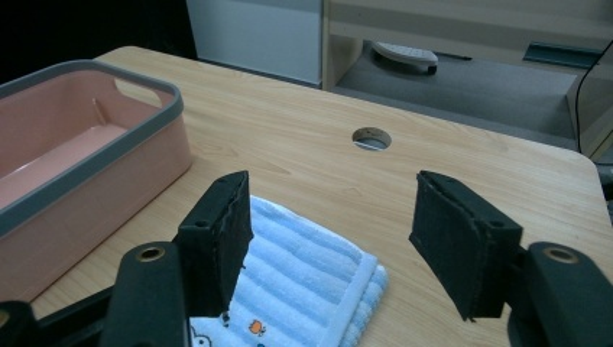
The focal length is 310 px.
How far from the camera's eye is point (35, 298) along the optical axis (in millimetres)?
249

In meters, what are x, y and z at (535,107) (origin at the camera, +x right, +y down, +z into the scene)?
(1.093, -0.316, 1.475)

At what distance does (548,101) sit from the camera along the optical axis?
4.965 feet

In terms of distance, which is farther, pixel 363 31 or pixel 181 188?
pixel 363 31

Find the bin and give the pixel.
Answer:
(109, 136)

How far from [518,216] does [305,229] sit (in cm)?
21.0

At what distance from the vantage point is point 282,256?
0.844ft

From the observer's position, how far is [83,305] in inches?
2.44

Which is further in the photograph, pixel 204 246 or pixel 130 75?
pixel 130 75

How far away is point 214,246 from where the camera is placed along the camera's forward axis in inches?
2.74

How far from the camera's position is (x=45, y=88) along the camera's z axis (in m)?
0.354

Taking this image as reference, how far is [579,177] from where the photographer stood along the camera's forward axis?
0.343 meters

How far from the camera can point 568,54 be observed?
3.398 ft

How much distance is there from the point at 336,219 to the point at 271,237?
7.0 cm

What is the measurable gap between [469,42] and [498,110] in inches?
18.44

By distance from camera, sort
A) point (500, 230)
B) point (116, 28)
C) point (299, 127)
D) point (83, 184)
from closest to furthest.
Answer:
point (500, 230)
point (83, 184)
point (299, 127)
point (116, 28)

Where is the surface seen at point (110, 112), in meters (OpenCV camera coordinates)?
(-0.252, -0.081, 0.403)

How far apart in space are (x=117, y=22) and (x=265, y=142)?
1.218 m
